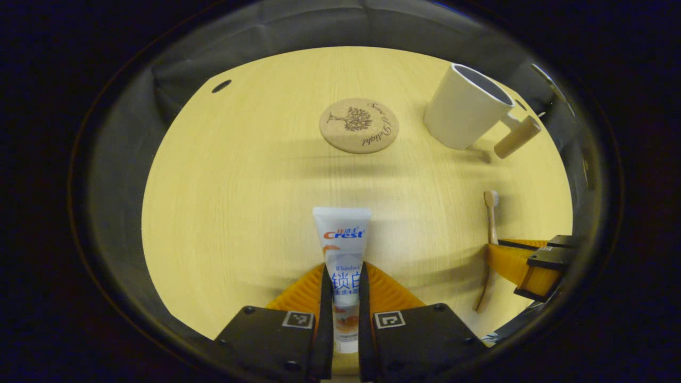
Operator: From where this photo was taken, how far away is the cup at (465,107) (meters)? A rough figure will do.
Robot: 0.10
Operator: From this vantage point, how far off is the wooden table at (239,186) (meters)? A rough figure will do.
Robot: 0.16
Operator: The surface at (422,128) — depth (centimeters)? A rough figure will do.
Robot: 17
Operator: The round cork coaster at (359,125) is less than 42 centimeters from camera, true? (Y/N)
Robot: Y
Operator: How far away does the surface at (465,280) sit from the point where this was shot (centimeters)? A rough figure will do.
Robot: 13
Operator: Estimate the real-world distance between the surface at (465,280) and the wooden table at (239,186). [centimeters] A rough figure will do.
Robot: 27
